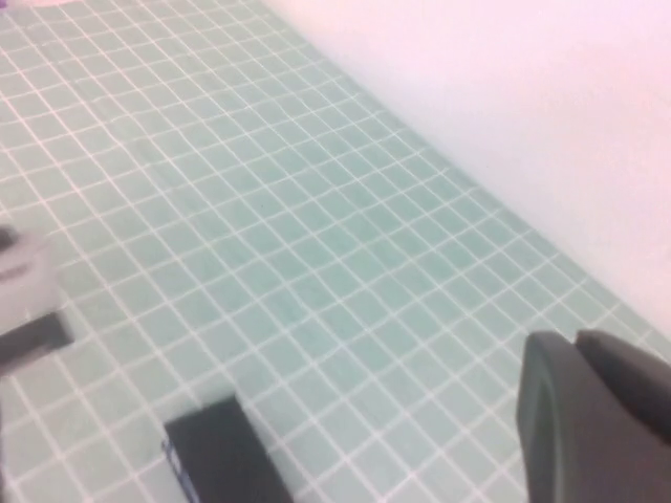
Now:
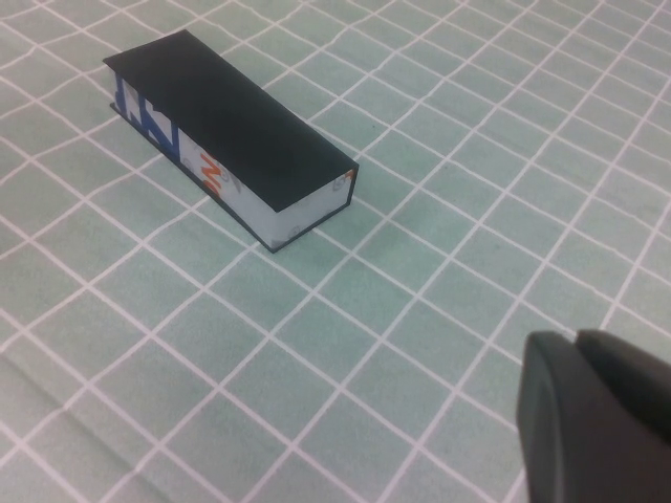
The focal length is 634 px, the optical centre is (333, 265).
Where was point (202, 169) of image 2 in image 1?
out of view
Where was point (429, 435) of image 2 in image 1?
out of view
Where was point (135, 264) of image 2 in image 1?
out of view
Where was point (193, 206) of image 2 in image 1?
out of view
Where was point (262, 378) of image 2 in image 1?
out of view
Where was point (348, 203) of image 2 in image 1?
out of view
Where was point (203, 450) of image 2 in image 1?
out of view
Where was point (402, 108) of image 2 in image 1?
[398, 486]
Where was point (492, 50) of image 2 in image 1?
[493, 426]
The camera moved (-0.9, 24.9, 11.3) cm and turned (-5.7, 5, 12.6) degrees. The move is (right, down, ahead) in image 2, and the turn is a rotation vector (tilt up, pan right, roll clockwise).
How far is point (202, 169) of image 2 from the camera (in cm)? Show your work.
Match in image 1: out of view, so can't triangulate
Estimated depth ≈ 38.9 cm
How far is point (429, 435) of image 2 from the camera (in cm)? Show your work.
Match in image 1: out of view, so can't triangulate
Estimated depth ≈ 32.2 cm
